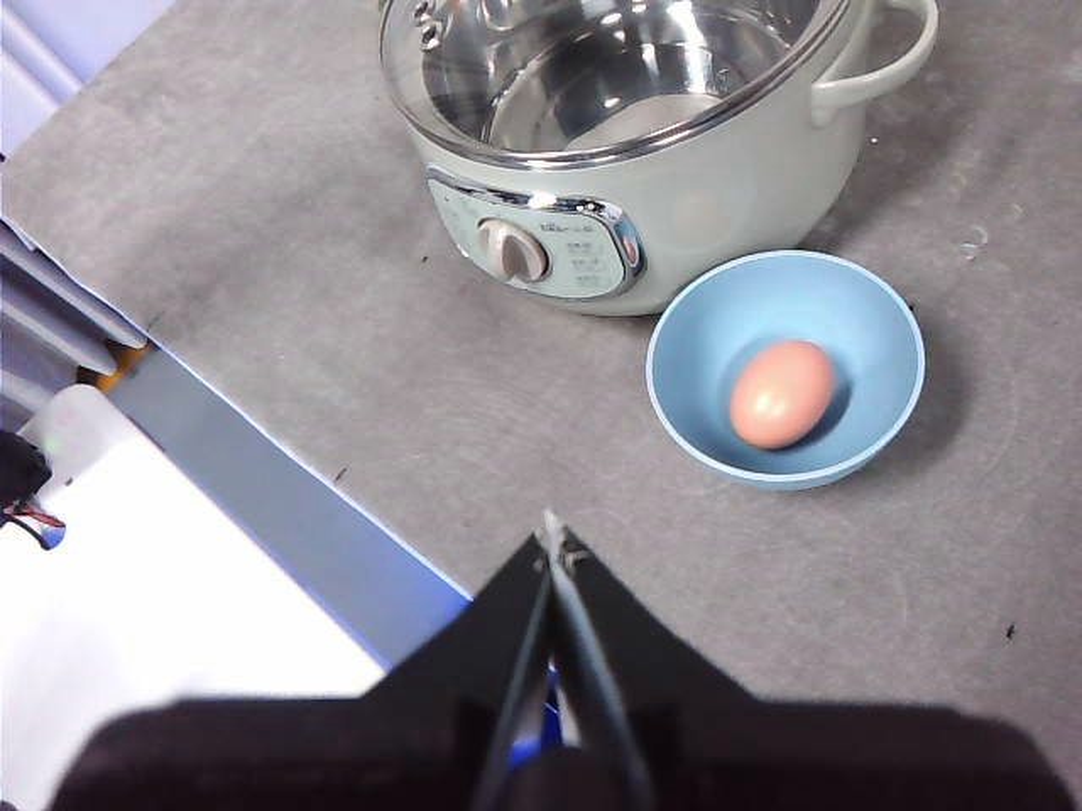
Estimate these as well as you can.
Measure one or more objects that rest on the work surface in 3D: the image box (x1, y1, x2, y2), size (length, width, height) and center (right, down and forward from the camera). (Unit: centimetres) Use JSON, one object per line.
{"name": "blue bowl", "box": [646, 250, 925, 490], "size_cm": [11.7, 11.4, 6.1], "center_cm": [11.6, -1.3, 36.9]}

